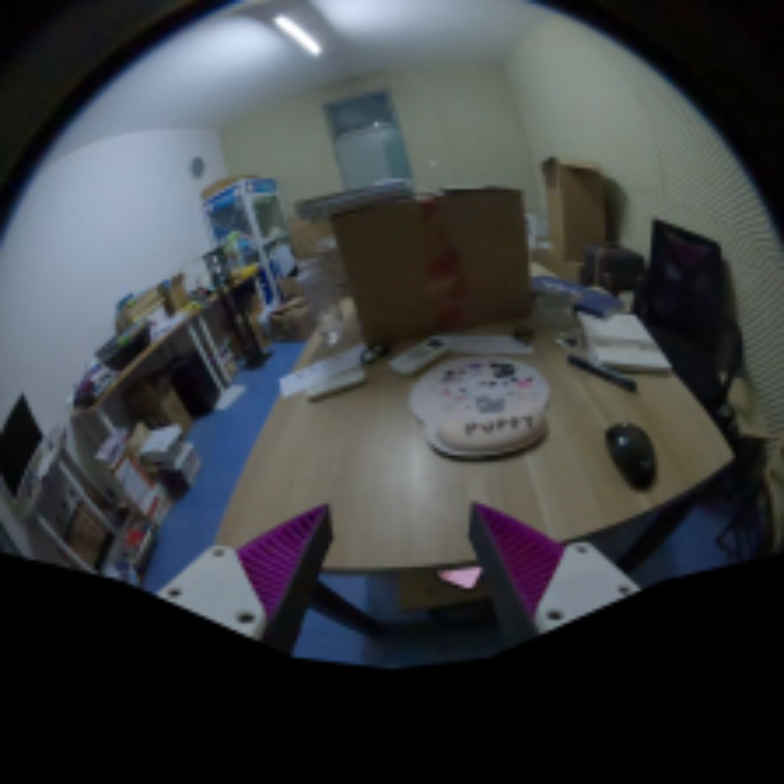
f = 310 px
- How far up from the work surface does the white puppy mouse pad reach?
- about 2.4 cm
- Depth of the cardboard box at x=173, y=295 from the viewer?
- about 196.8 cm
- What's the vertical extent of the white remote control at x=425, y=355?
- about 1.7 cm
